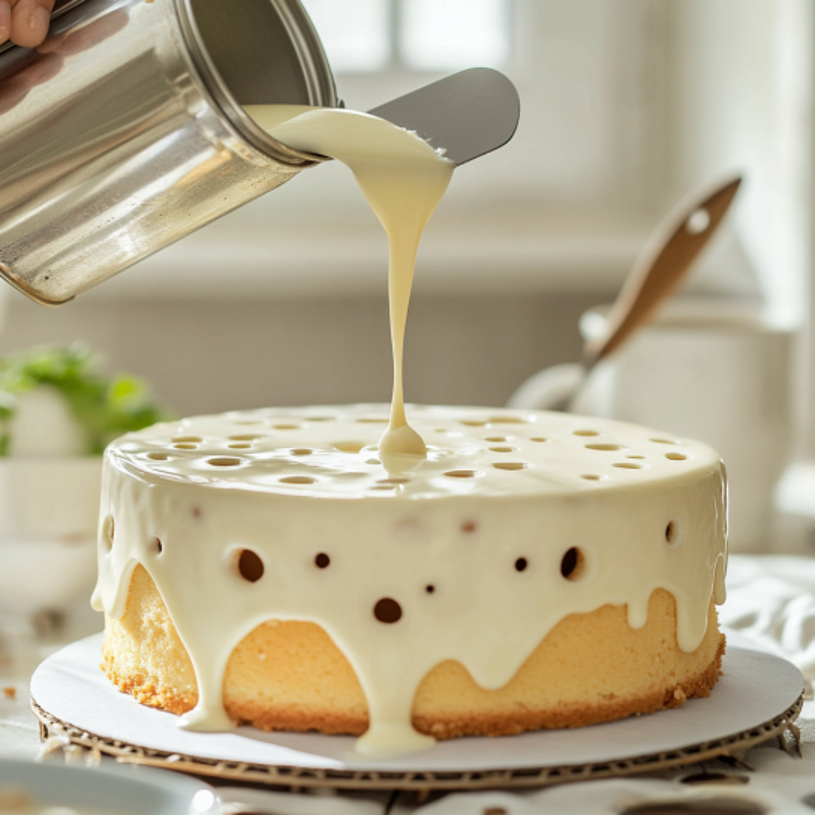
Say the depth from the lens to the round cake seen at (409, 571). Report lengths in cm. 59.1 centimetres
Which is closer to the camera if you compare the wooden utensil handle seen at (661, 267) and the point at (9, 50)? The point at (9, 50)
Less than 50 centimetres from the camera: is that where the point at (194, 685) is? No
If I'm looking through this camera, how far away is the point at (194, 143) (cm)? 60.5 centimetres
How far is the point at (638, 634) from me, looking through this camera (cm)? 61.7 centimetres
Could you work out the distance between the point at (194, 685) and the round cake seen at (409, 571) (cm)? 8.2 centimetres
